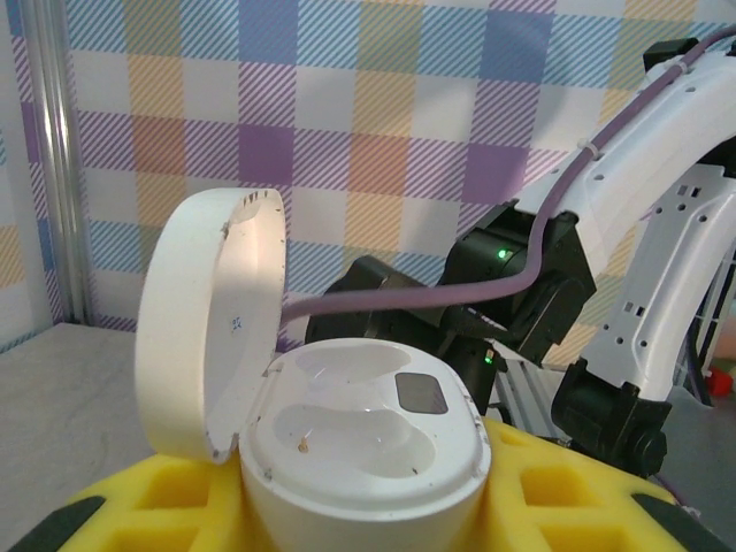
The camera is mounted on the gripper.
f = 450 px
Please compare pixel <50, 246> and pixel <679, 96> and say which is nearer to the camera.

Pixel <679, 96>.

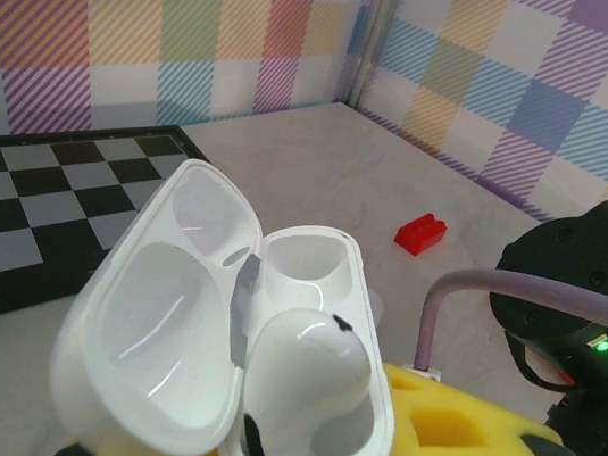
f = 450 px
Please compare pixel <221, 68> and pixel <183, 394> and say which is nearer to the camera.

Pixel <183, 394>.

